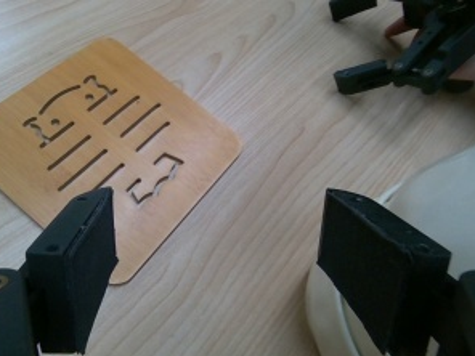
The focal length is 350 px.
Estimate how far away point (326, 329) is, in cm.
17.6
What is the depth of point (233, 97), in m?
0.276
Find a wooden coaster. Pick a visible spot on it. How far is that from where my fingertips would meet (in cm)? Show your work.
Where the fingertips would meet: pixel (217, 215), depth ≈ 11.4 cm
Wooden coaster: pixel (98, 127), depth ≈ 23.5 cm
Forward = object depth - fingertip depth = 23.5 - 11.4 = 12.1 cm
Right of the fingertips ≈ -7.0 cm
Down from the fingertips ≈ -5.2 cm
Distance = √(forward² + right² + down²) = √(12.1² + (-7.0)² + (-5.2)²) = 14.9 cm
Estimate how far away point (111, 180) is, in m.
0.222
